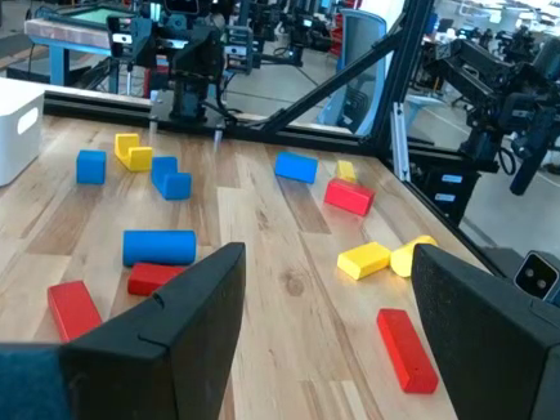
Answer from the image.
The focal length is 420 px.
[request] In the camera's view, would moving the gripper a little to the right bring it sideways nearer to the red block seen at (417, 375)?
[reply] yes
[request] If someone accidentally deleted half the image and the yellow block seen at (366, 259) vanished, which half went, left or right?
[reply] right
